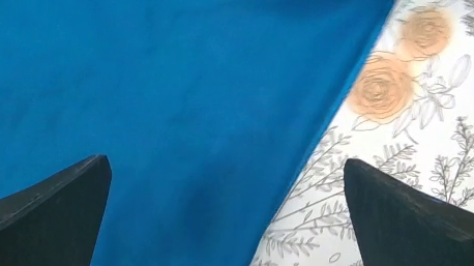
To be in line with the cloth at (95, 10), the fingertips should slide 7.7 centimeters to the left.
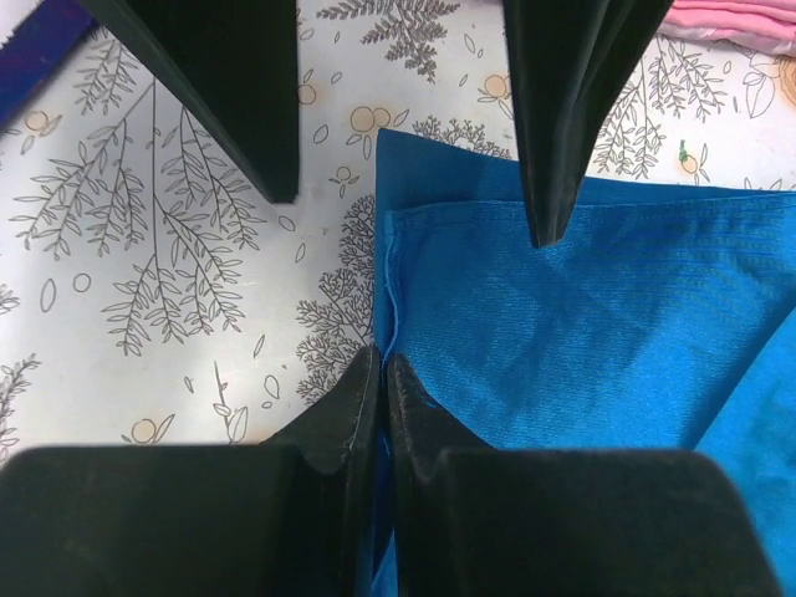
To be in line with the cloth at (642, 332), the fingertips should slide 10.0 centimeters to the right.
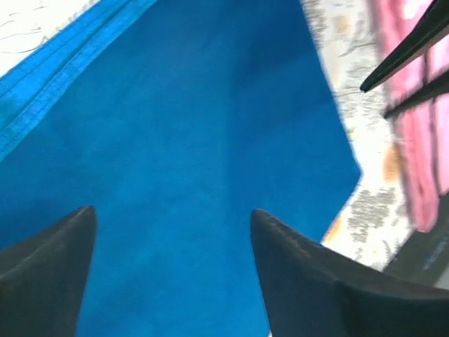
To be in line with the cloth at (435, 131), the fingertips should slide 28.4 centimeters to the right.
